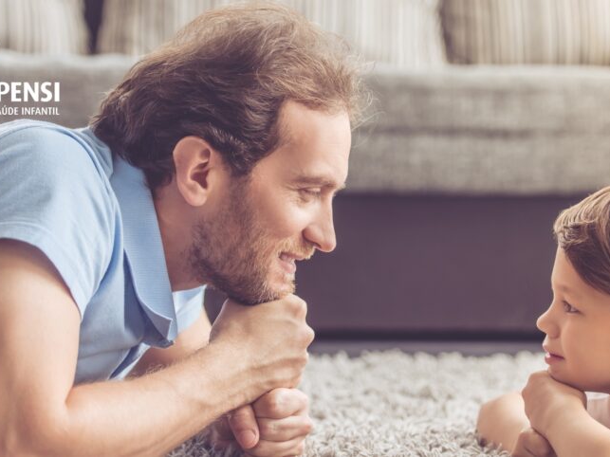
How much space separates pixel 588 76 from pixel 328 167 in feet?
2.87

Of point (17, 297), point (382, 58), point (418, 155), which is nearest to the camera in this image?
point (17, 297)

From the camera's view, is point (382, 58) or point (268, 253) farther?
point (382, 58)

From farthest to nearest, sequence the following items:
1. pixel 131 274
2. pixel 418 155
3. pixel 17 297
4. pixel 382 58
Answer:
pixel 382 58 → pixel 418 155 → pixel 131 274 → pixel 17 297

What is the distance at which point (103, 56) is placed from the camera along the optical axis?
6.26 feet

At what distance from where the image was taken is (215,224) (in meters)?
1.03

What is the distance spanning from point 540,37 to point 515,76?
0.48 meters

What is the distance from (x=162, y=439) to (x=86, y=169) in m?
0.26

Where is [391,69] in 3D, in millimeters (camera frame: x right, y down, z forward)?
(156, -287, 1698)

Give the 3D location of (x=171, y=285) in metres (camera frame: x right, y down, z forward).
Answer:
(-0.15, 0.07, 1.09)

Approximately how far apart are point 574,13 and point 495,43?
19 centimetres

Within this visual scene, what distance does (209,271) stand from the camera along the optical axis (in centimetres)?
106

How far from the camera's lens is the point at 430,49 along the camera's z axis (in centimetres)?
217

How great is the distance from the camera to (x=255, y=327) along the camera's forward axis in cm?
102

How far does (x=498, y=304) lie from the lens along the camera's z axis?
1.75 m

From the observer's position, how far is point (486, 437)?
117 centimetres

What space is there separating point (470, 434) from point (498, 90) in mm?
731

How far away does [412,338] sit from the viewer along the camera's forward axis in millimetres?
1805

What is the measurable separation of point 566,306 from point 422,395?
46cm

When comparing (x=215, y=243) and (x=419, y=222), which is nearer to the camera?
(x=215, y=243)

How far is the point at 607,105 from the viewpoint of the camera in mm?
1697

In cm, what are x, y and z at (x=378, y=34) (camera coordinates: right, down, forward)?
(16, -43, 209)

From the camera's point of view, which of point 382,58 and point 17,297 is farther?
point 382,58
